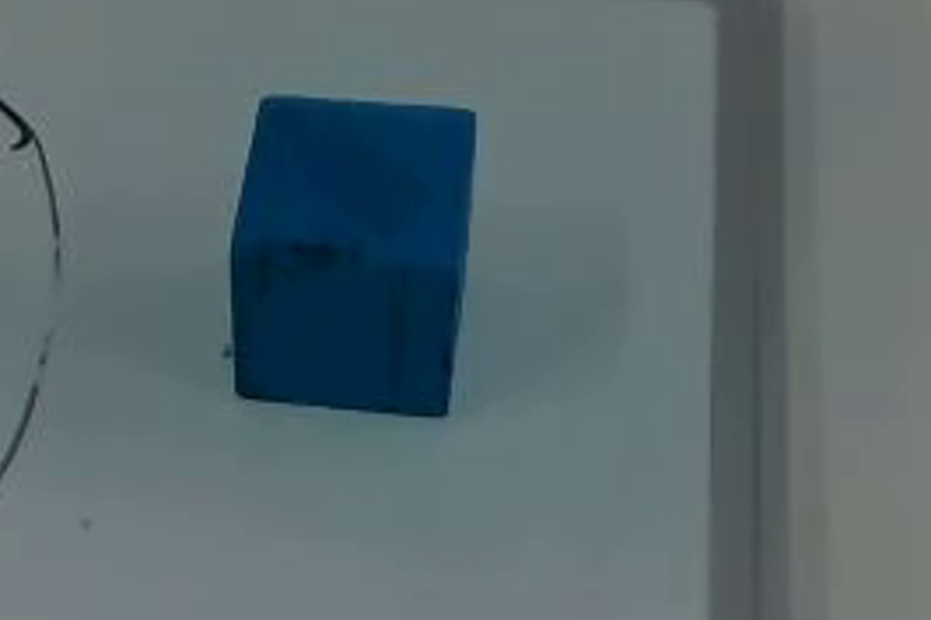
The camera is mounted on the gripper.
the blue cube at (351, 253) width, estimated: 4.9 centimeters
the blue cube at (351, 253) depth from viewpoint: 44.1 centimeters
